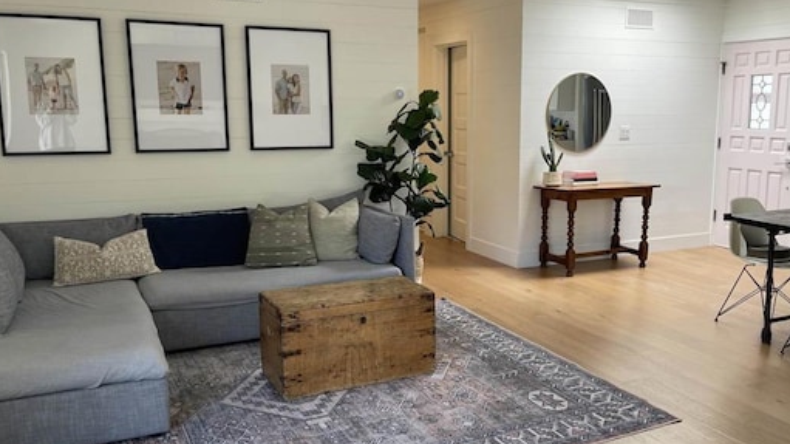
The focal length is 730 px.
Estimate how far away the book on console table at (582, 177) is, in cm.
675.4
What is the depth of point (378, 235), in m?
4.941
